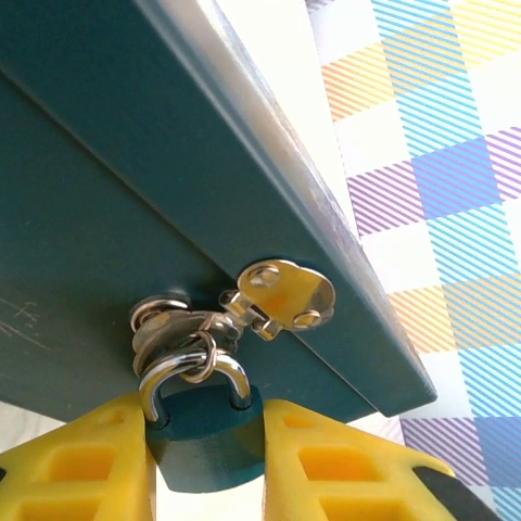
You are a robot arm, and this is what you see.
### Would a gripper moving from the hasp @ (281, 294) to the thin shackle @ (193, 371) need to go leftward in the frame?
yes

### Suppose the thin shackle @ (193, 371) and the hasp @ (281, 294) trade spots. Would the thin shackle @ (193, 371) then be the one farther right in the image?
yes

